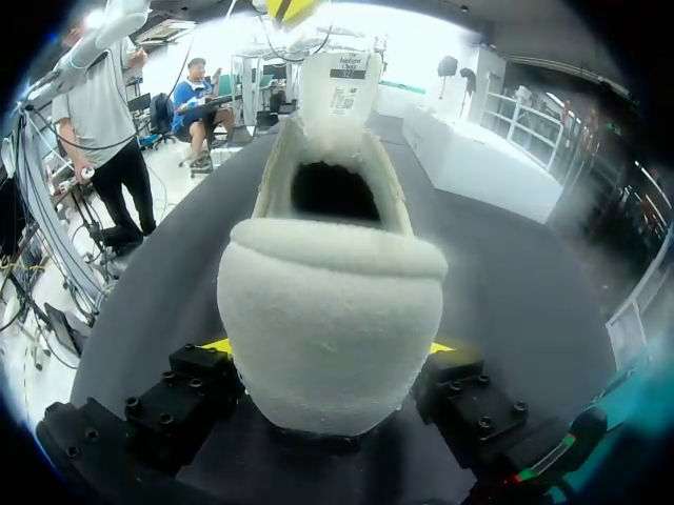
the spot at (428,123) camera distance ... 347 mm
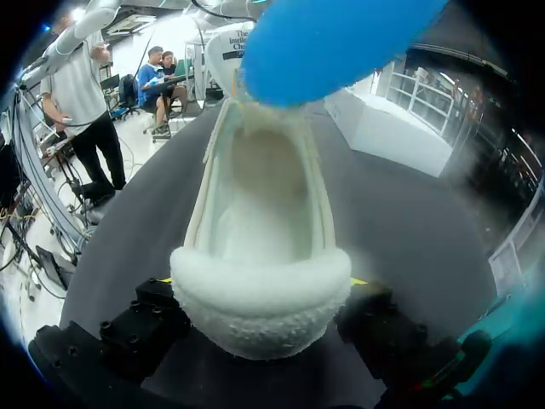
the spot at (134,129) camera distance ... 2245 mm
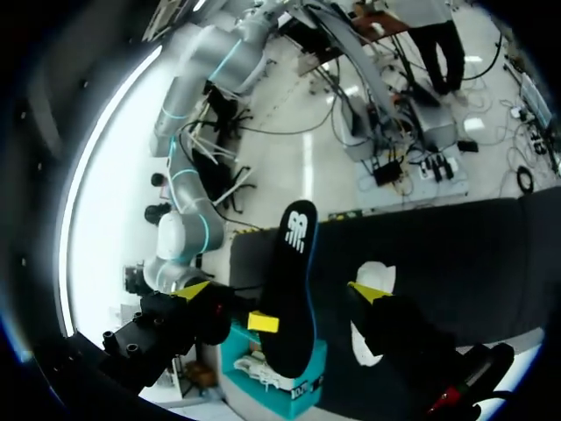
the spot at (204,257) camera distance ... 2956 mm
